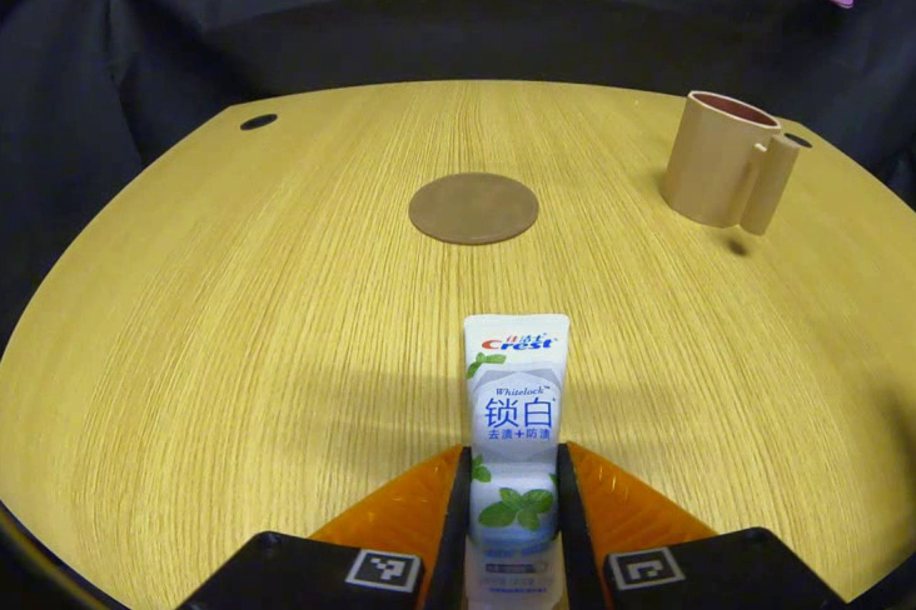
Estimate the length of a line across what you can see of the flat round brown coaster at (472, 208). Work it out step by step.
Actual size ≈ 9.5 cm
Edge pixels: (408, 209), (538, 209)
Apparent size = 538 − 408 = 130 px
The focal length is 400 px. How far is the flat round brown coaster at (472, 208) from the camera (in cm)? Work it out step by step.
Distance from the camera = focal length × actual size ÷ apparent size = 400 × 9.5 ÷ 130 = 29.2 cm
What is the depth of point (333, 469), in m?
0.146
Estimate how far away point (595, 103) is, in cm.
49.8
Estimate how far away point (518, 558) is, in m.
0.105
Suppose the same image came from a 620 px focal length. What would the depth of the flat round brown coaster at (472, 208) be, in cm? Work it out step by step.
Distance from the camera = focal length × actual size ÷ apparent size = 620 × 9.5 ÷ 130 = 45.3 cm
